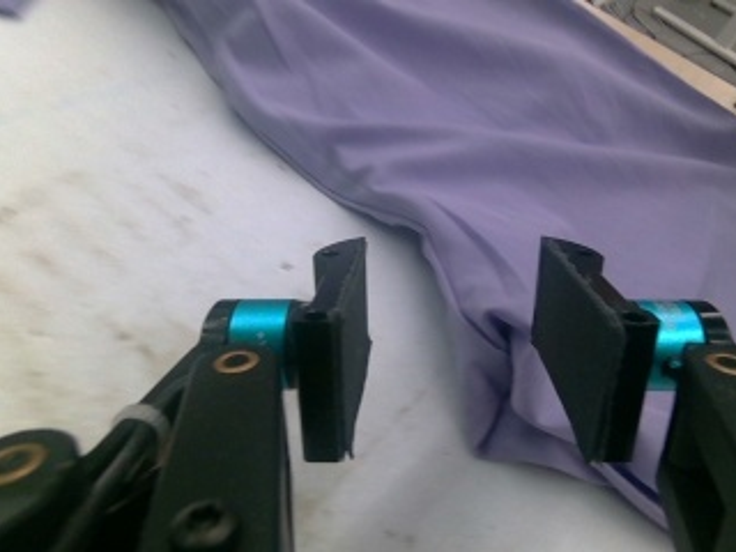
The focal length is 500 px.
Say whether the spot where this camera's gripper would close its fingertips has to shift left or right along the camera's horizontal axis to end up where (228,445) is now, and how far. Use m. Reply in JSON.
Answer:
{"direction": "left", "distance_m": 0.035}

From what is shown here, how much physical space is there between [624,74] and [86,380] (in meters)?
0.261

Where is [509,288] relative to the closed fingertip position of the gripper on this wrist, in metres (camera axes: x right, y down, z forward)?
(0.026, -0.003, 0.043)

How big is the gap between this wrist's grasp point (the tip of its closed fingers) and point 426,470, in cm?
4.4

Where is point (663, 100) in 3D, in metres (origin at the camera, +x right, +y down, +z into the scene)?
(0.149, -0.089, 0.238)

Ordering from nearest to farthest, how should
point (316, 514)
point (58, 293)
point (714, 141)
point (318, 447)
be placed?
1. point (318, 447)
2. point (316, 514)
3. point (58, 293)
4. point (714, 141)

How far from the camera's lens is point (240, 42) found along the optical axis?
0.648 ft

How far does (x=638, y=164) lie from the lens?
217 mm

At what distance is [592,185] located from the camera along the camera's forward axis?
206 mm

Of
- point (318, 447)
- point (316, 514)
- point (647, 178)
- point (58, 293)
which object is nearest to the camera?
point (318, 447)

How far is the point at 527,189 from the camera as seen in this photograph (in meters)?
0.197

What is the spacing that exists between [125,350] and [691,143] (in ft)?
0.863

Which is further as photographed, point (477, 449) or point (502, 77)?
point (502, 77)

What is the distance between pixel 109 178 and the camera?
0.167 m

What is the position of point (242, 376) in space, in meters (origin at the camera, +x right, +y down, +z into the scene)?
(-0.017, 0.014, 0.071)

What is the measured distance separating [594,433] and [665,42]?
2.618 m

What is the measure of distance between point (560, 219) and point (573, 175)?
2.4 cm

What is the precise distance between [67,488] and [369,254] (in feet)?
0.392

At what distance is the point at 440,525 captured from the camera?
0.118 m

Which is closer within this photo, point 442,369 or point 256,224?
point 442,369

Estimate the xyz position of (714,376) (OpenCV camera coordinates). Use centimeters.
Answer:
(4.9, 1.4, 6.6)

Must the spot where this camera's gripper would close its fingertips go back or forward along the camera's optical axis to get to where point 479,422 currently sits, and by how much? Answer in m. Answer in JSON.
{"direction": "forward", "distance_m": 0.022}

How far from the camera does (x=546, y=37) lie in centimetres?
23.8

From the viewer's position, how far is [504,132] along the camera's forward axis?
21.7cm

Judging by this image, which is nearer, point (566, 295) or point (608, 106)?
point (566, 295)

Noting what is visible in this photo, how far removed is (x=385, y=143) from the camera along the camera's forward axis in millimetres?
186

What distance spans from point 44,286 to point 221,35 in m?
0.119
